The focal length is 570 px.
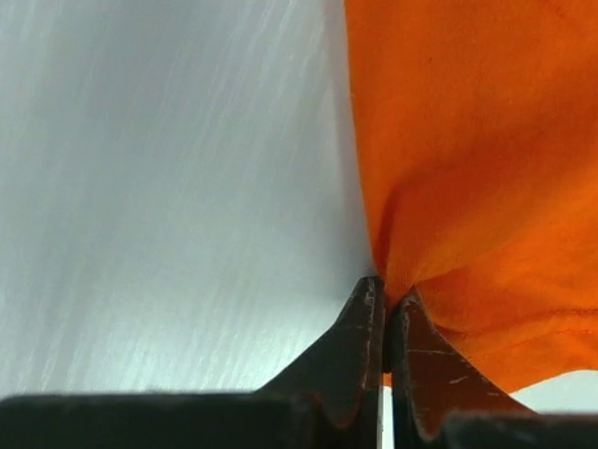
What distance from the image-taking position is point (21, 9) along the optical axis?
0.11m

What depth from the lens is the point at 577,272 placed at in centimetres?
15.1

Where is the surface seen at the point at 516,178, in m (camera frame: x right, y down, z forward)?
(0.053, -0.011, 0.133)

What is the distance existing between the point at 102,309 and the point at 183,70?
0.06m

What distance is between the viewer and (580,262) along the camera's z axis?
0.491 feet

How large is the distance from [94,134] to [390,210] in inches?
2.64

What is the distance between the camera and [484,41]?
0.12 metres

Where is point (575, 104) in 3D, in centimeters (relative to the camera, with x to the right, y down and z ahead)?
(6.7, -2.9, 12.8)

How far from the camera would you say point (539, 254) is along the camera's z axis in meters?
0.15

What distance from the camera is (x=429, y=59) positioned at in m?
0.12

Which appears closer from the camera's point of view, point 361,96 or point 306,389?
point 306,389

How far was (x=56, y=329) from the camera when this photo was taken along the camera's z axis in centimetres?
14.4

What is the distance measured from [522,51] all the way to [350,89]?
0.135 ft

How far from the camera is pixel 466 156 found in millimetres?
133

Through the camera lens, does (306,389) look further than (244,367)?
No

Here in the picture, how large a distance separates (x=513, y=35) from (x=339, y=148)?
4.7cm

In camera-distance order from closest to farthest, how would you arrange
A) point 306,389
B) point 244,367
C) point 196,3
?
point 306,389 → point 196,3 → point 244,367

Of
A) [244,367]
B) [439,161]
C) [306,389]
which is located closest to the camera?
[306,389]

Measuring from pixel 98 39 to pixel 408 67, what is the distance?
0.06 m

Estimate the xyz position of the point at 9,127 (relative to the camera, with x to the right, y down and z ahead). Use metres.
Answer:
(-0.056, -0.019, 0.121)

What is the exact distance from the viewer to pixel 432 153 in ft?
0.44

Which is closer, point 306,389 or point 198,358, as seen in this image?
point 306,389
